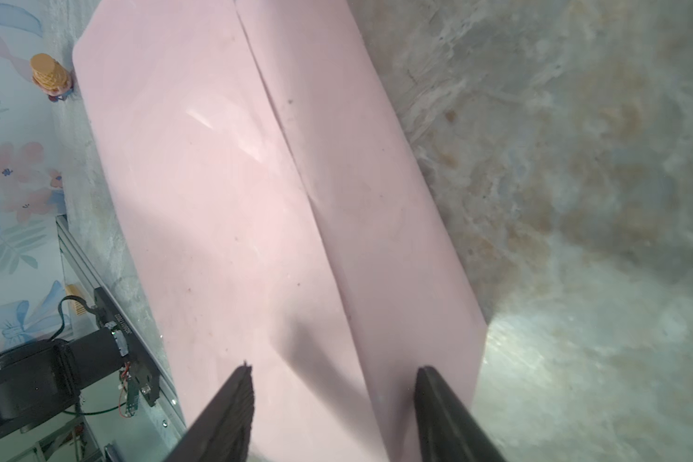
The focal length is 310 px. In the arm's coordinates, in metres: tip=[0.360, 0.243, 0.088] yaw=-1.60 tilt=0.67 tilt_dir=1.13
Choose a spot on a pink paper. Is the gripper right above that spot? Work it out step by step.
Pink paper: at (241, 241)
Going straight down, the gripper lands at: (341, 383)
Offset right in the image ≈ -0.042 m
Offset up in the image ≈ 0.035 m
Image right, in the arm's axes = (cos(yaw), sin(yaw)) = (cos(-1.60), sin(-1.60)) = (-0.029, -1.000)
Image up, in the arm's axes = (-sin(yaw), cos(yaw)) = (1.000, -0.029)
Move = offset right × image right + offset up × image up = -0.042 × (-0.029, -1.000) + 0.035 × (1.000, -0.029) = (0.036, 0.041) m
Target = tip + move = (0.360, 0.243) + (0.036, 0.041) = (0.396, 0.284) m
Length of the move = √(0.036² + 0.041²) = 0.055 m
Lined up (within 0.02 m)? 0.055 ≥ 0.02, so no
